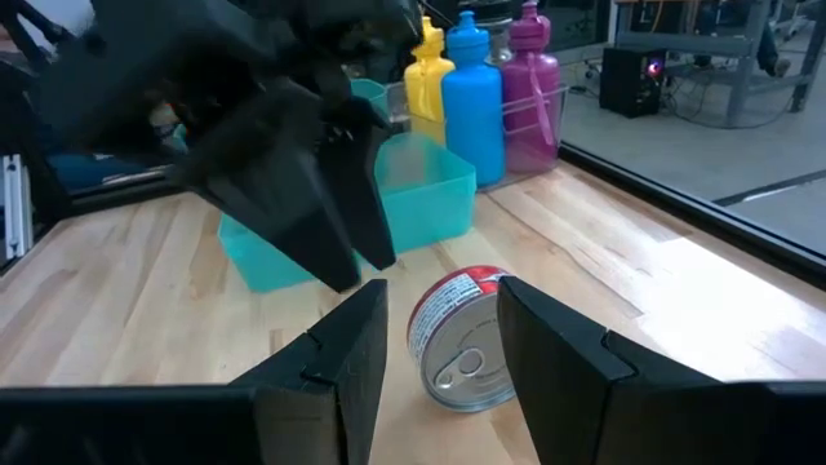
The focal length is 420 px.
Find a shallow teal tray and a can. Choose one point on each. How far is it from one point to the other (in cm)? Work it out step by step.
Shallow teal tray: pixel (426, 169), depth ≈ 54.0 cm
Can: pixel (454, 341), depth ≈ 23.4 cm
Offset in the image plane ≈ 14.0 cm
Depth offset = 54.0 − 23.4 = 30.6 cm
Total distance = √(offset in the image plane² + depth offset²) = √(14.0² + 30.6²) = 33.7 cm
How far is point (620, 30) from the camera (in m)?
3.55
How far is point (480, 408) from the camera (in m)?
0.26
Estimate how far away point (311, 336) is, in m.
0.07
